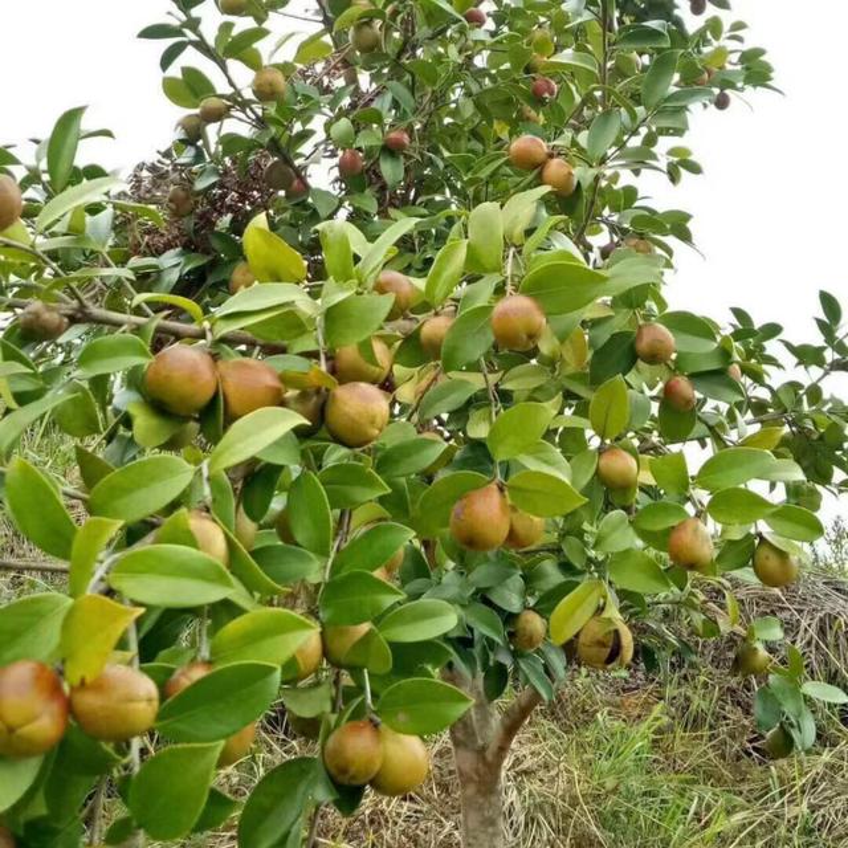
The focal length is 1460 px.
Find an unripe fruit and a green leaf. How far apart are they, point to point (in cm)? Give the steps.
Unripe fruit: at (115, 704), depth ≈ 64.1 cm
Green leaf: at (171, 577), depth ≈ 68.0 cm
Difference across the image ≈ 5.5 cm
Depth difference = 68.0 - 64.1 = 3.9 cm
Distance = sqrt(difference across the image^2 + depth difference^2) = sqrt(5.5^2 + 3.9^2) = 6.7 cm
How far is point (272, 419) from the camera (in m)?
0.781
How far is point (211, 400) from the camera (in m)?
0.869
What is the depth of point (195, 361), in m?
0.843
